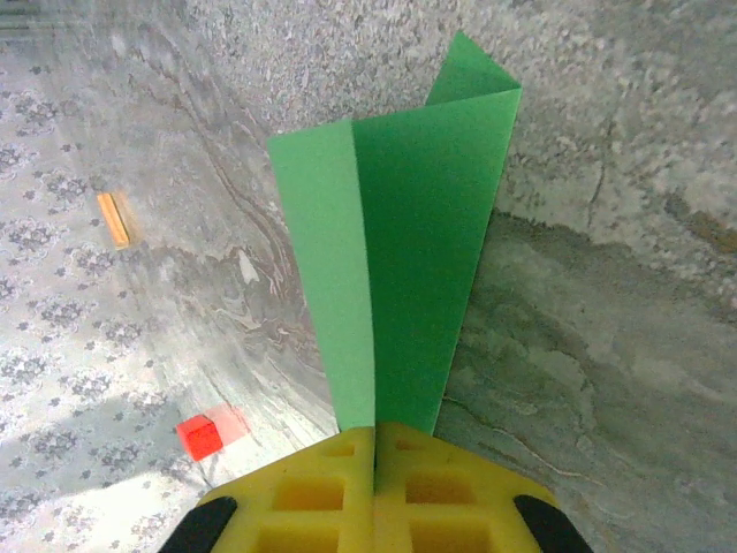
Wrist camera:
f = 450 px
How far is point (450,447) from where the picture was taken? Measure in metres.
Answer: 0.079 m.
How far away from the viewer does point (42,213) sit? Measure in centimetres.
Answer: 64.0 cm.
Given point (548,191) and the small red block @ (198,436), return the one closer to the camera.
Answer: Point (548,191).
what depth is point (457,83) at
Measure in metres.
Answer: 0.086 m.
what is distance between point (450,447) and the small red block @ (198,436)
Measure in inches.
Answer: 17.2 in.
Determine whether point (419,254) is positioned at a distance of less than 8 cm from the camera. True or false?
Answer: False.
